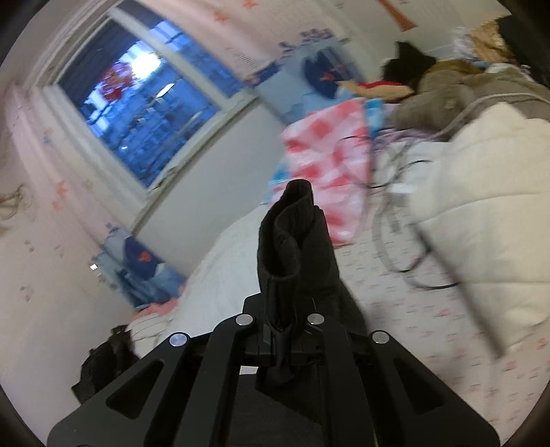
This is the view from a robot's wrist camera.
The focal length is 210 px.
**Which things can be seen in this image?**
A dark gripper, a cream quilted item, a pink and white cloth, cables, a pile of fabrics, curtains and a window.

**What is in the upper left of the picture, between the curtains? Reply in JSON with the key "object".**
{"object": "window"}

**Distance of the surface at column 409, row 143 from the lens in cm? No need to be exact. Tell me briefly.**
Looks like 42 cm.

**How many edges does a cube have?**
Twelve edges

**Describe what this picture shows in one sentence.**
A tilted, fisheye view from a gripper camera shows a bedroom-like space with a pale surface, a puffy cream item, scattered cloths and cables, and a curtained window, with the dark gripper in the foreground.

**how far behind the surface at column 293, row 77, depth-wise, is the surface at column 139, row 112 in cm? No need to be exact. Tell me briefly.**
Around 15 cm, I think.

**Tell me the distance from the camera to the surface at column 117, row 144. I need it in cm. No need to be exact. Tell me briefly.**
Somewhere near 93 cm.

